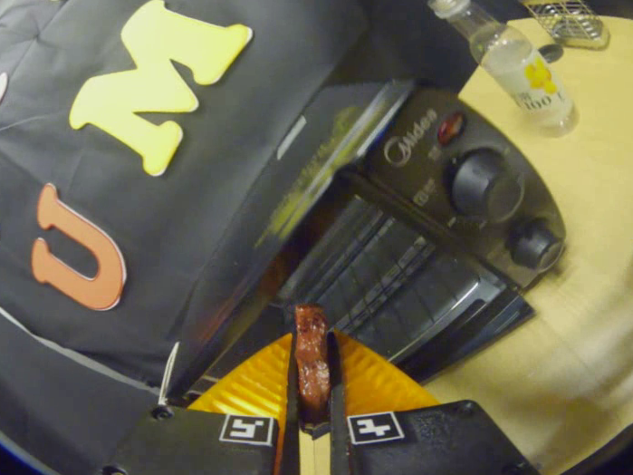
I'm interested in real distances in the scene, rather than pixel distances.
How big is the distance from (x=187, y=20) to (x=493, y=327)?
68.1 cm

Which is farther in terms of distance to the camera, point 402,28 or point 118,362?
point 118,362

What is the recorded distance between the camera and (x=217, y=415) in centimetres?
6.8

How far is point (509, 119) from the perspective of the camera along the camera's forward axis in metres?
0.285

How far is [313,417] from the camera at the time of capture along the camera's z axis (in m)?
0.084

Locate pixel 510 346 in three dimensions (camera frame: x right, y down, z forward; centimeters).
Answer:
(15.1, 9.8, 17.4)

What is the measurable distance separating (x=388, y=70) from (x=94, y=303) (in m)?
0.935

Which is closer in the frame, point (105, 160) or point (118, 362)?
point (105, 160)

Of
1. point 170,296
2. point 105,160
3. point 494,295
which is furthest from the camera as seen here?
point 170,296

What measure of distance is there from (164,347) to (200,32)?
872 mm

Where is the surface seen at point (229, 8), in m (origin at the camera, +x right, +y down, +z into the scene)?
(-0.158, -0.479, 0.355)

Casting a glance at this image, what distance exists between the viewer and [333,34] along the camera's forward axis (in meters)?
0.403

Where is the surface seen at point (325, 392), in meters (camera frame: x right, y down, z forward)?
(0.004, 0.063, 0.089)

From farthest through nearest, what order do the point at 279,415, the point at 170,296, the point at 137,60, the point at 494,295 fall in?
the point at 170,296, the point at 137,60, the point at 494,295, the point at 279,415

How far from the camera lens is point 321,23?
389 mm

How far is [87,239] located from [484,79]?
0.890 m

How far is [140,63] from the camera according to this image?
0.384m

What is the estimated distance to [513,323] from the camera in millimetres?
168

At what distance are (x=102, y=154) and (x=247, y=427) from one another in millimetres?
619

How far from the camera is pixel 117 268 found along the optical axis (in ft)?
1.839

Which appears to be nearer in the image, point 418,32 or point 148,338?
point 418,32

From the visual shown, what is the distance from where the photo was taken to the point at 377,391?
87 mm

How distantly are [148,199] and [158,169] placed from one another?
0.075 m
